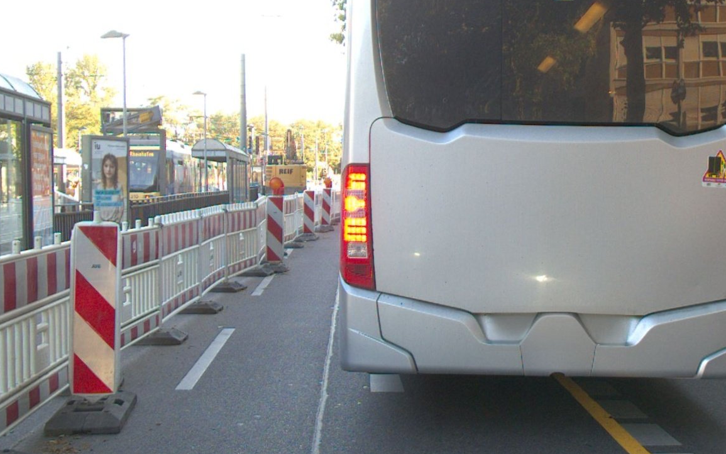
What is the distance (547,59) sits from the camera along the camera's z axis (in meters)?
5.62

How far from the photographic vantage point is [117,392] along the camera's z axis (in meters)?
6.61

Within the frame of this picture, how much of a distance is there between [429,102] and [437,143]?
0.74ft

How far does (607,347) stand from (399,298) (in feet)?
3.93

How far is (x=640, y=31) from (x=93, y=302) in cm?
368

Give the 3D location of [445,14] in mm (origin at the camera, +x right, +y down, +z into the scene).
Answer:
(466, -1134, 5633)

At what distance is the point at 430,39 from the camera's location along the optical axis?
564 cm

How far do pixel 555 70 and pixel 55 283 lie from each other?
135 inches

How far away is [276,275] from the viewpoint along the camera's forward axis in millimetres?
16169

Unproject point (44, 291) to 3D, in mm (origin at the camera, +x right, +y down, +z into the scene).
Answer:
(-1917, 367, 6367)

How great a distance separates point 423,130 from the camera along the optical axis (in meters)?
6.07

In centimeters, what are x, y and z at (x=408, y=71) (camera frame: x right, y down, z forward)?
(26, -83, 570)

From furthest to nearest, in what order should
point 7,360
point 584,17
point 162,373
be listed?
point 162,373 → point 7,360 → point 584,17

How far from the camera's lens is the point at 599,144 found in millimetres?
5610

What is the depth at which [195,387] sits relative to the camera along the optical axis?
7476 millimetres

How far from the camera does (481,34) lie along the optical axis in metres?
5.60

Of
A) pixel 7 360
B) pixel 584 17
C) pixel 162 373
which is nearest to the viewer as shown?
pixel 584 17

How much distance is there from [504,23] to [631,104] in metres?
0.84

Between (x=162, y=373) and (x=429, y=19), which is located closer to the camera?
(x=429, y=19)

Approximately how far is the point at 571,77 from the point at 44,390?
3523 mm

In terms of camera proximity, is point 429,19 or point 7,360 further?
point 7,360

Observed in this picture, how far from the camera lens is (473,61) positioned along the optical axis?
563 cm
